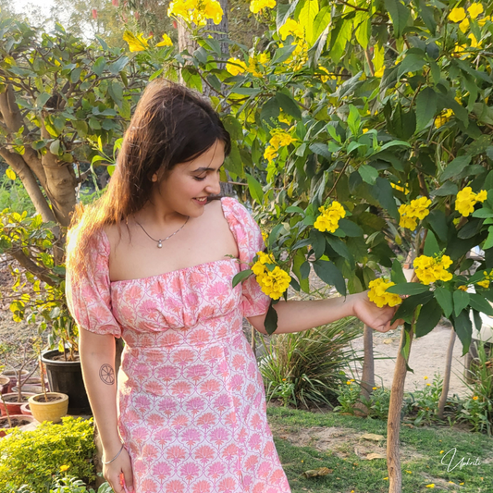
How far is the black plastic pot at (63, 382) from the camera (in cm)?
335.9
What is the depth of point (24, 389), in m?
3.859
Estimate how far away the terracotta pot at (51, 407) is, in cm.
319.7
